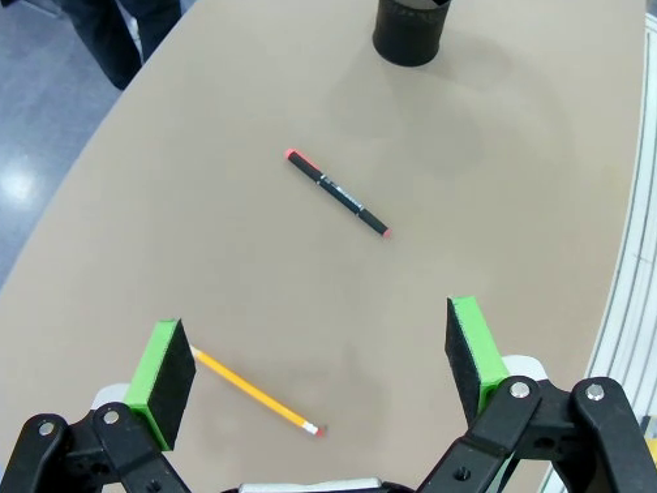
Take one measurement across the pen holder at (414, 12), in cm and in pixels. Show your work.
Actual span: about 7.2 cm
Edges: (378, 8), (445, 16)
Span in the image = sqrt((445 - 378)^2 + (16 - 8)^2) = 67 px
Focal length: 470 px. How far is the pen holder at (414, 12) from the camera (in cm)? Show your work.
Distance = focal length * actual span / span in the image = 470 * 7.2 / 67 = 50.5 cm
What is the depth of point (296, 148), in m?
0.51
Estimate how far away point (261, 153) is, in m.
0.51
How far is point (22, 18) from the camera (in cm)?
191.8
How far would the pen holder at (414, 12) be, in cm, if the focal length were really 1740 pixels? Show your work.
Distance = focal length * actual span / span in the image = 1740 * 7.2 / 67 = 187.0 cm
